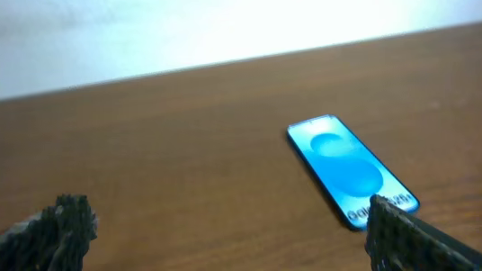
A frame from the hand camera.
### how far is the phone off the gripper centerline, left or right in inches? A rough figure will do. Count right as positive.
5

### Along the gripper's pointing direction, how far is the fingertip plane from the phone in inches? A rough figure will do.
7

